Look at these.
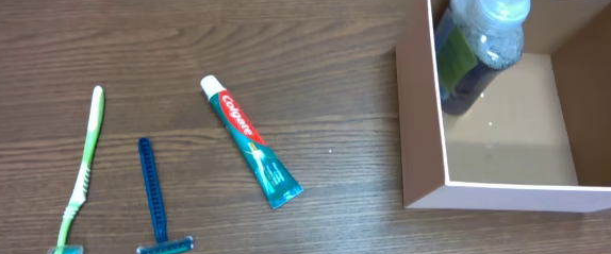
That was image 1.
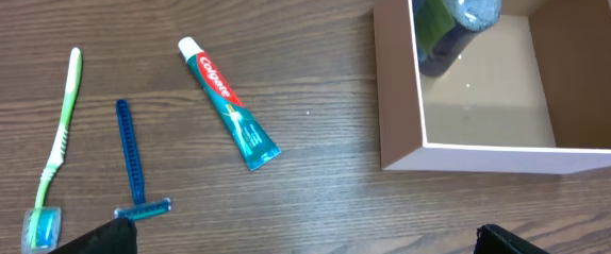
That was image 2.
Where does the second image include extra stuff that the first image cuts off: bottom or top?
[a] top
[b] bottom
[b]
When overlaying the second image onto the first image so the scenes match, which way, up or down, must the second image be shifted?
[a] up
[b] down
[b]
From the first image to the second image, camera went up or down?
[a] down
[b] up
[a]
